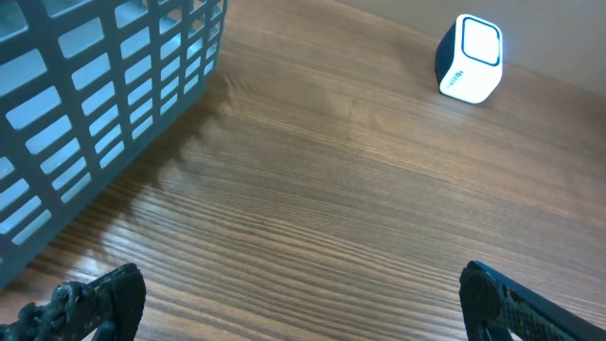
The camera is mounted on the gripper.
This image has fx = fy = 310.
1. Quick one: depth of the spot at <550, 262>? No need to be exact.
15 in
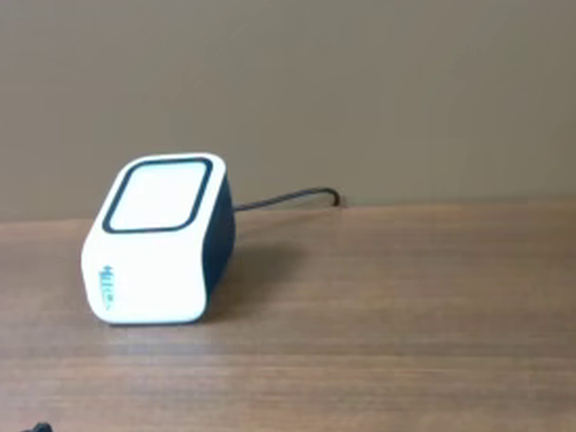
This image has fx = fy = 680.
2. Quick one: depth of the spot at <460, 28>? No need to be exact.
22 in
